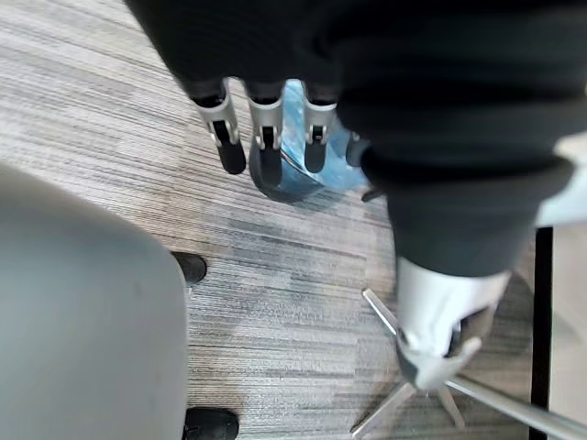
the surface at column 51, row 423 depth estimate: 8 cm
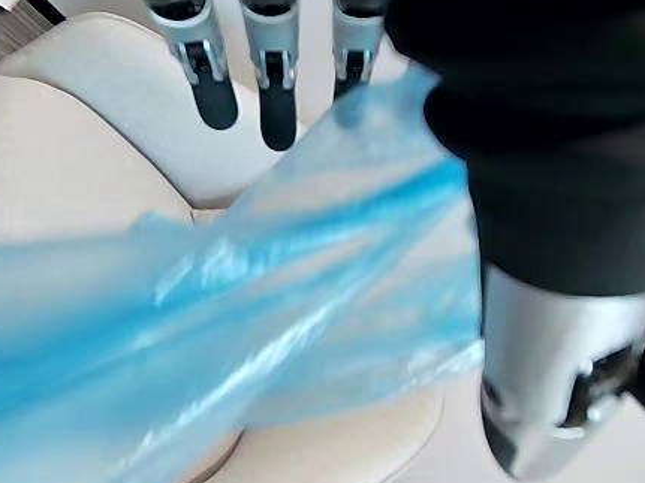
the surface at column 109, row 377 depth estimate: 20 cm
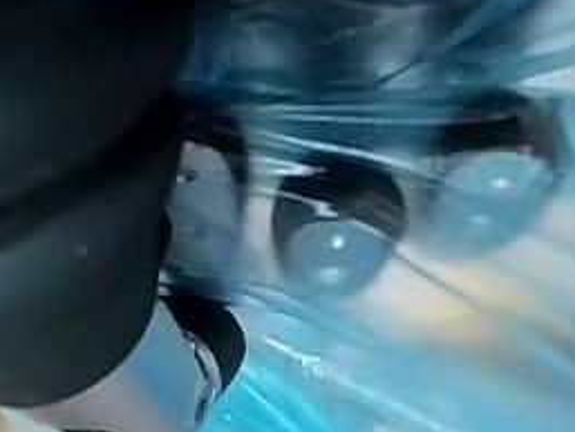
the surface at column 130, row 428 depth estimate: 10 cm
